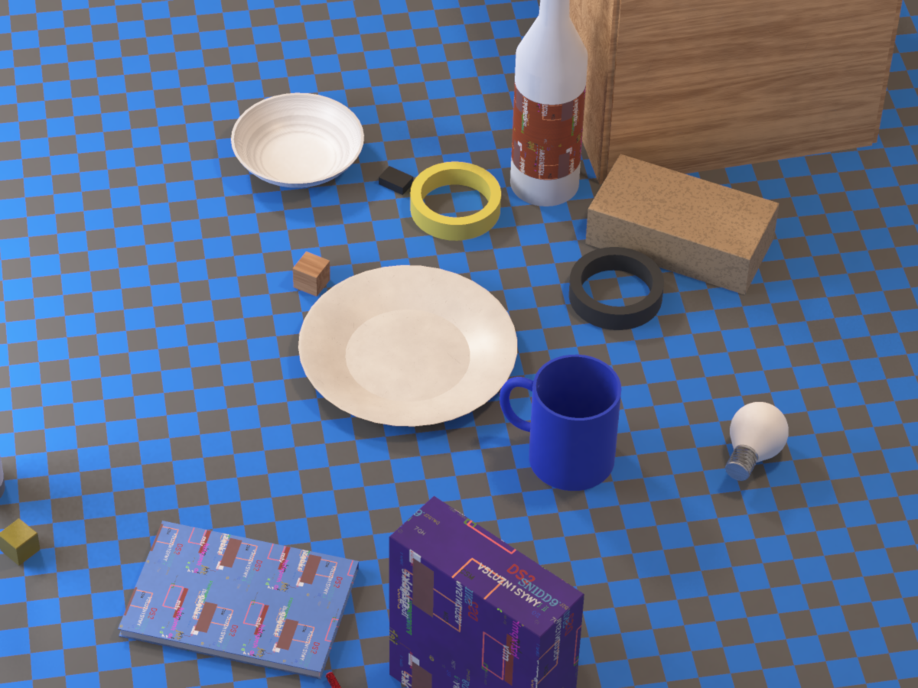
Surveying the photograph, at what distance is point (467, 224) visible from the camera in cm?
290.0

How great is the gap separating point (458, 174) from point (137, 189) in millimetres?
353

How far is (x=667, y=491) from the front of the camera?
268.3cm

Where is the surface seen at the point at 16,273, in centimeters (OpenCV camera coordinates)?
(-47.1, -7.5, 287.1)

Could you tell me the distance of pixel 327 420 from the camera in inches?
107.83

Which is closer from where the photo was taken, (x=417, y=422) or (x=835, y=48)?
(x=417, y=422)

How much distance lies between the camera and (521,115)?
2876 millimetres

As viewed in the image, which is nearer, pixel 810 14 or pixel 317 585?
pixel 317 585

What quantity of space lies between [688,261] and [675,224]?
43 mm

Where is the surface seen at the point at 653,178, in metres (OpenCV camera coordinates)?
(0.210, -0.179, 2.909)

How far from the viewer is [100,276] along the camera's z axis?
287.0cm

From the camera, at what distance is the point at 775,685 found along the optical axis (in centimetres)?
252.6

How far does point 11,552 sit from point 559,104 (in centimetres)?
74.5

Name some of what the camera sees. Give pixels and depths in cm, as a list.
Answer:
- block (395,180): 296.2 cm
- cube (311,274): 283.8 cm

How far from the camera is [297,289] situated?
2863 millimetres

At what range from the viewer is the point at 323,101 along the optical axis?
9.894 ft

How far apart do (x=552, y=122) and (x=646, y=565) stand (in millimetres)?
518
